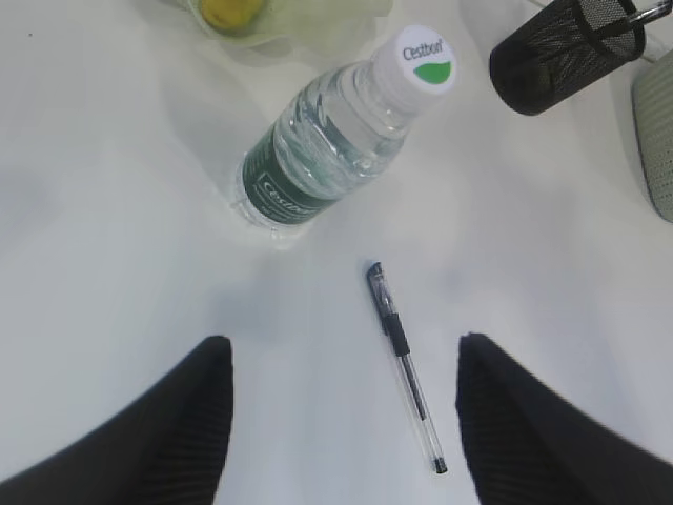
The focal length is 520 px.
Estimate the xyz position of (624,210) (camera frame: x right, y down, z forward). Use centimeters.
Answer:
(29.2, -2.5, 53.0)

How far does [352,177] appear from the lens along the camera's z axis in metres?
0.259

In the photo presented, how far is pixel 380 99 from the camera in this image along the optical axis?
0.714 feet

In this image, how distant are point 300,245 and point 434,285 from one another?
0.374ft

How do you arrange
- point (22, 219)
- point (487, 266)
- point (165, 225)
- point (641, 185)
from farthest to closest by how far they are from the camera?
point (641, 185) → point (487, 266) → point (165, 225) → point (22, 219)

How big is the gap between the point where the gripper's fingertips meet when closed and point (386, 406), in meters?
0.247

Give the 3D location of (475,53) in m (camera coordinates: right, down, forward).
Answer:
(0.131, -0.172, 0.491)

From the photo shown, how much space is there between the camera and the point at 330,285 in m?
0.356

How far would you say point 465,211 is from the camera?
432 millimetres

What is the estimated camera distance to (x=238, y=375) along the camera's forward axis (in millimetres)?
311

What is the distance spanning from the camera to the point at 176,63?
1.139 feet

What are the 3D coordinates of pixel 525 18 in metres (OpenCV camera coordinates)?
(0.195, -0.225, 0.541)

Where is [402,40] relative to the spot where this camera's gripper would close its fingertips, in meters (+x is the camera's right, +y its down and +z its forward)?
(0.023, -0.111, 0.082)

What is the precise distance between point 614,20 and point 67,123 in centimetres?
43.5

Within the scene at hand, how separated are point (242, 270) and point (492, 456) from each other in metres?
0.249

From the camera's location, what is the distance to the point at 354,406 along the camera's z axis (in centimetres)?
34.1

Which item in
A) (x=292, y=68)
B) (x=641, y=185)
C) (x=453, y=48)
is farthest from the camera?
(x=641, y=185)

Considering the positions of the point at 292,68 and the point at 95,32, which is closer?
the point at 95,32

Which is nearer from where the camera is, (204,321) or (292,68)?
(204,321)

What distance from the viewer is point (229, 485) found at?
0.962 ft

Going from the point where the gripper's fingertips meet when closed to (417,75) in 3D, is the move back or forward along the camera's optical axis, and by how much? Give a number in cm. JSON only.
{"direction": "forward", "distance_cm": 8.2}

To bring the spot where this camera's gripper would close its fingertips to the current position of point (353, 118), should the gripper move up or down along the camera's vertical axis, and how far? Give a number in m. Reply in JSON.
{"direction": "up", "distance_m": 0.088}

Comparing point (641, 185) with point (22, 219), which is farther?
point (641, 185)

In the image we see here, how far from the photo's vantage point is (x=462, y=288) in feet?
1.340

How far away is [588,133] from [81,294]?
49.2cm

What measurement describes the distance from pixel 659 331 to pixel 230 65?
0.464 metres

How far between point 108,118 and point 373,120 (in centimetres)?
17.9
